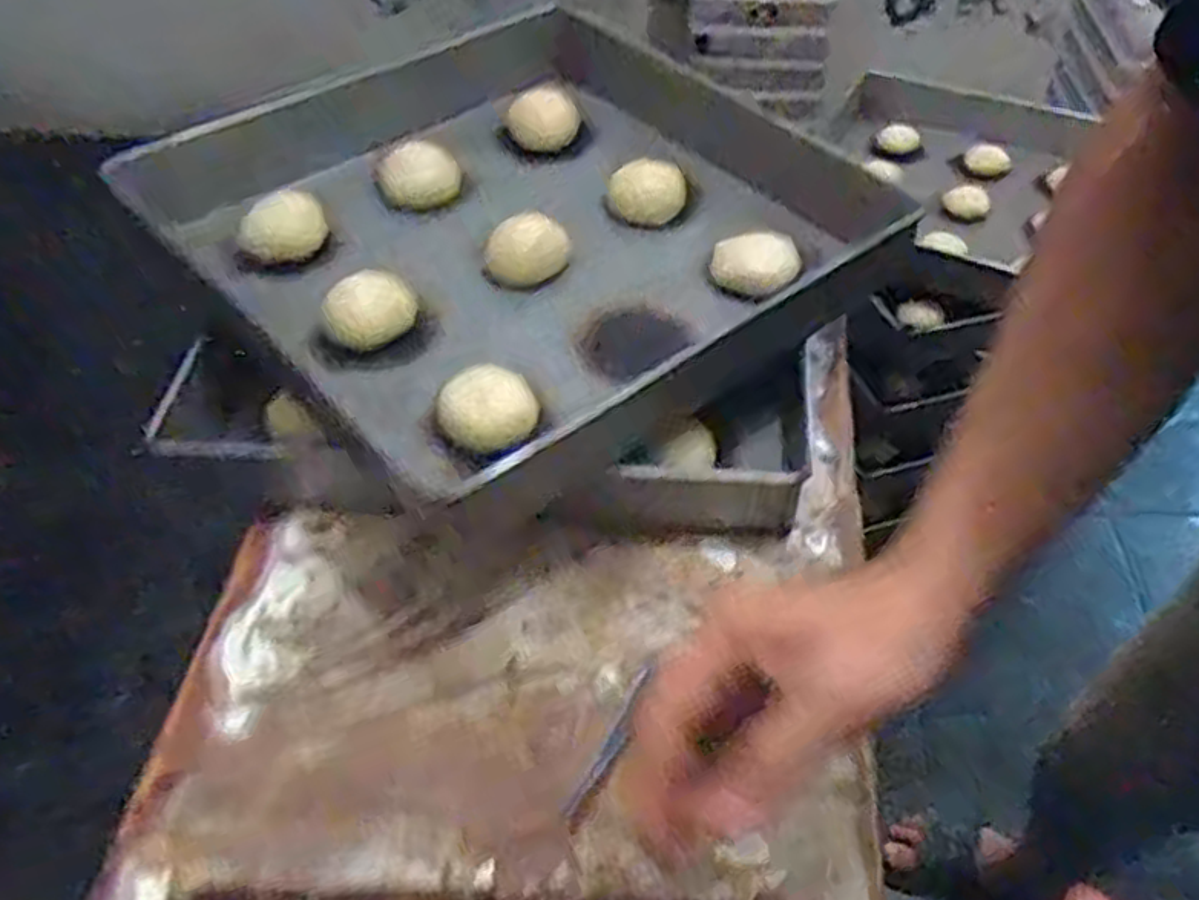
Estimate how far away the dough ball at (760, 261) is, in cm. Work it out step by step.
Edges: (707, 266), (802, 266)
Real size ≈ 6.7 cm
Size in the image = 802 − 707 = 95 px
Focal length ≈ 960 px
Distance = focal length × real size / size in the image = 960 × 6.7 / 95 = 67.7 cm
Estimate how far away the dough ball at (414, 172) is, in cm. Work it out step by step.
Edges: (374, 175), (464, 175)
Real size ≈ 7.1 cm
Size in the image = 464 − 374 = 90 px
Distance = focal length × real size / size in the image = 960 × 7.1 / 90 = 75.7 cm
